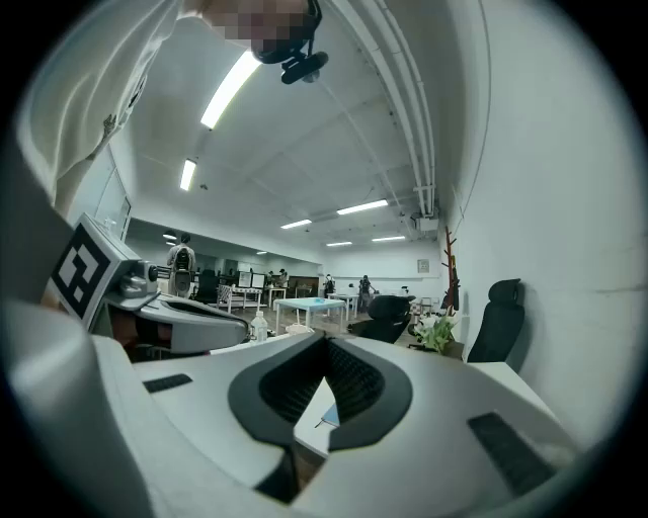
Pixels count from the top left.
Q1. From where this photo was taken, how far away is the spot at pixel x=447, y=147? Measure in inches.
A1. 65.7 in

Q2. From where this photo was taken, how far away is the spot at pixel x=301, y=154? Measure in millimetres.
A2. 2680 mm

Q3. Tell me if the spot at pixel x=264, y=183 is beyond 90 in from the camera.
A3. Yes

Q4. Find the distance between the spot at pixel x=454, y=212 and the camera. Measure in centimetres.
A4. 227.0 cm

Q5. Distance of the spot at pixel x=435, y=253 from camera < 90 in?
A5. No

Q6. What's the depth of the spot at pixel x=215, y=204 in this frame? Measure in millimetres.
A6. 3506 mm

